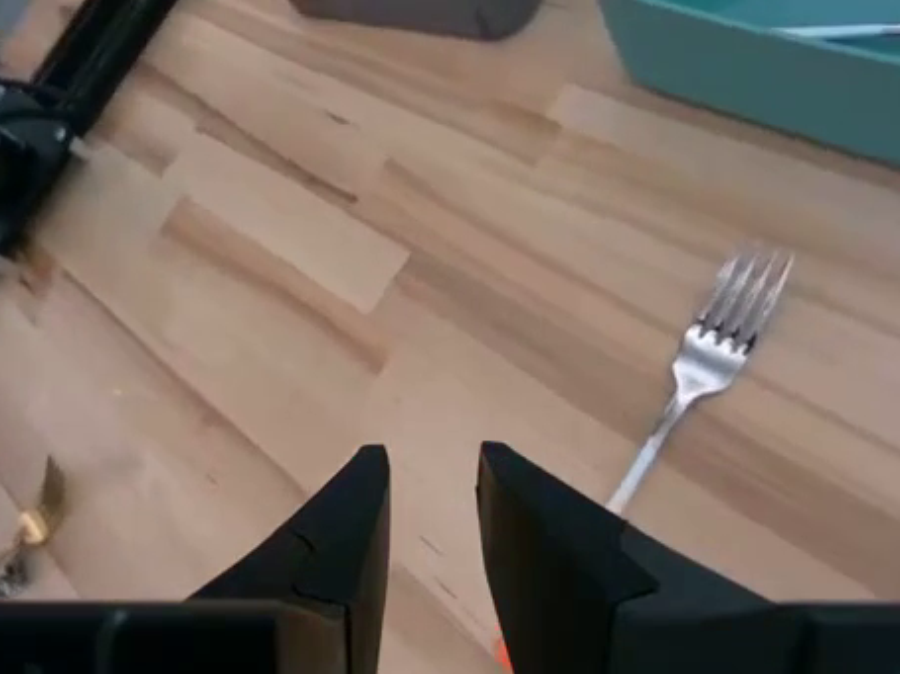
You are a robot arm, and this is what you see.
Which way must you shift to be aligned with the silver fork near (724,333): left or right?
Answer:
right
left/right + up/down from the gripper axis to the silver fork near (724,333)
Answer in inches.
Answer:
right by 5; down by 1
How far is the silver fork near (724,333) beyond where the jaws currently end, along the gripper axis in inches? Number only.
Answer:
6
